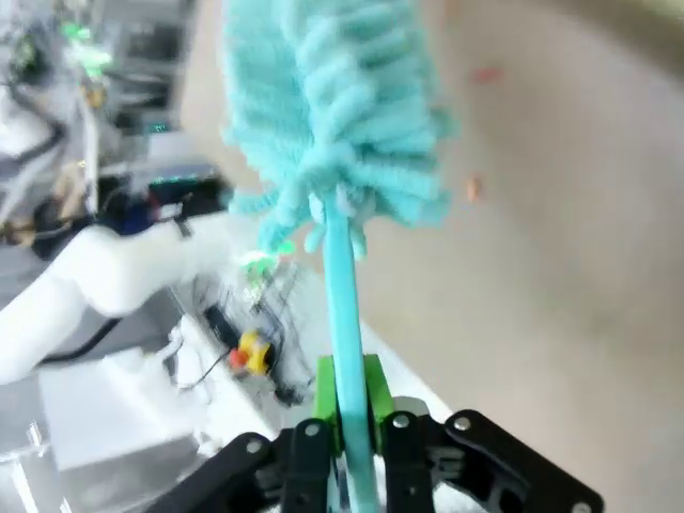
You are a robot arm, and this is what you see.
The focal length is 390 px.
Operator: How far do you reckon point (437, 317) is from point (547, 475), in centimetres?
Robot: Around 35.9 cm, point to point.
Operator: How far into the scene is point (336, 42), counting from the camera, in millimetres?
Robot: 123 mm.
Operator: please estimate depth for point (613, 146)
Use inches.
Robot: It's roughly 9.3 in from the lens.
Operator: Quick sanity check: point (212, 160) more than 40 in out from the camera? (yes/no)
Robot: No.
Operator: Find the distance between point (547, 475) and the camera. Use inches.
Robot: About 2.9 in from the camera.
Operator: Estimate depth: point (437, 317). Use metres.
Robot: Its depth is about 0.426 m.
